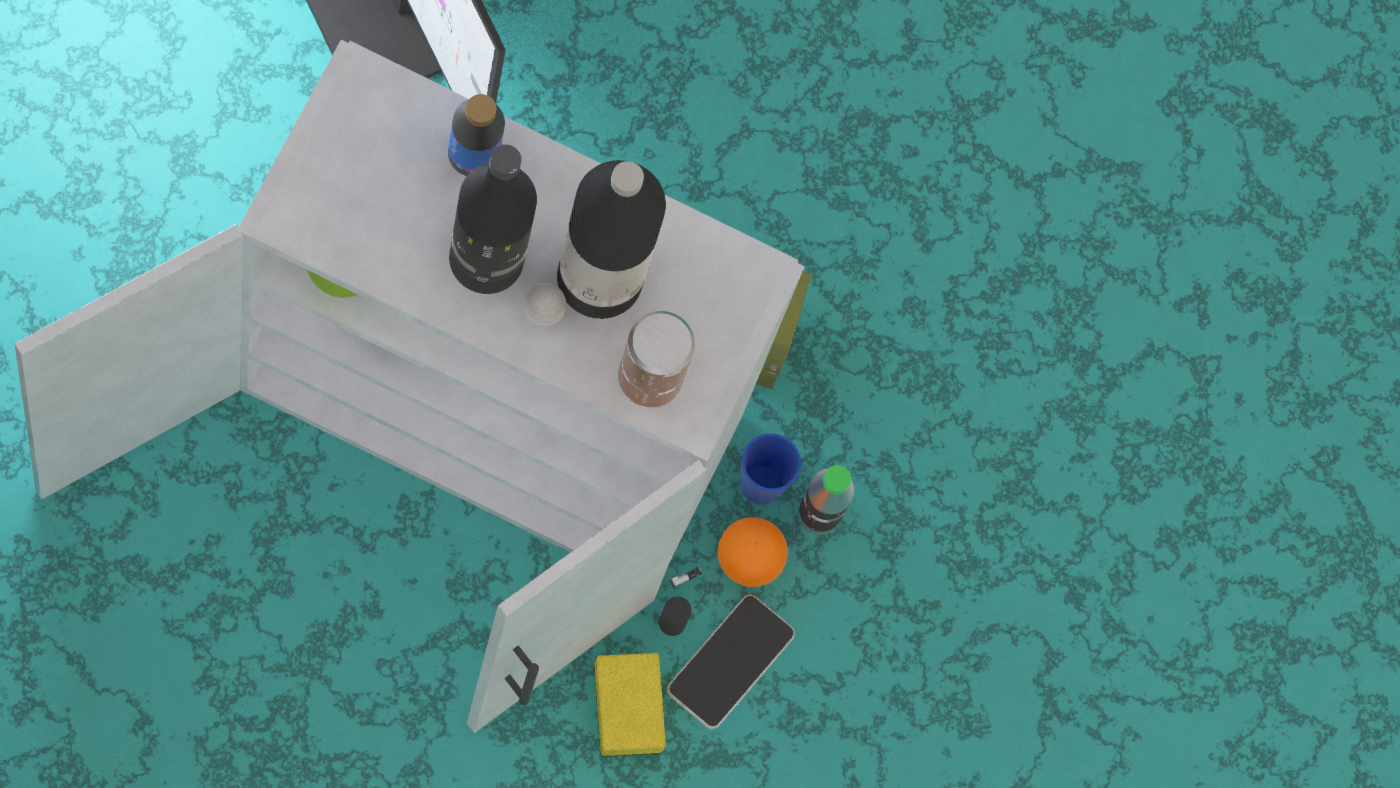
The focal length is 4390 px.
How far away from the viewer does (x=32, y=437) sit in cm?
465.4

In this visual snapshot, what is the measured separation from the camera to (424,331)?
4.557m

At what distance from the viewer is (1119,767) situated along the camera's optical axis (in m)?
4.941

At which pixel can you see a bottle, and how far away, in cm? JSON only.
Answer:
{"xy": [610, 238], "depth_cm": 421.1}

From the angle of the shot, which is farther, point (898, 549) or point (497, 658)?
point (898, 549)

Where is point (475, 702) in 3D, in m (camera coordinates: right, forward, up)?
(-0.243, 4.754, -0.334)

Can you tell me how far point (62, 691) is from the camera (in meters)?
4.837

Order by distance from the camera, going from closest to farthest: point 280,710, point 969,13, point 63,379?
1. point 63,379
2. point 280,710
3. point 969,13

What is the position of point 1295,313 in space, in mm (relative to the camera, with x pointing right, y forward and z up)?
(694, 5118, 94)

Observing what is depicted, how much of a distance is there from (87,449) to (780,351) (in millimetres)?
772

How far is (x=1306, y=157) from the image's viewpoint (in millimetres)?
5175

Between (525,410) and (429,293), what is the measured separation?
19.0cm

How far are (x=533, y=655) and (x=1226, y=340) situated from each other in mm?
957

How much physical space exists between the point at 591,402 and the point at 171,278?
1.446 feet

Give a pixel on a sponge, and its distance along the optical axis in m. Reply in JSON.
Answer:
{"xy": [629, 704], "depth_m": 4.862}

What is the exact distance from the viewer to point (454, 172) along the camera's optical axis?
4.467 m

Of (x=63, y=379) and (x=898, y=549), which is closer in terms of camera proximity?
(x=63, y=379)

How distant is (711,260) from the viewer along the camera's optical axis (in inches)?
175.98

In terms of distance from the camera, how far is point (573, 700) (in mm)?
4895
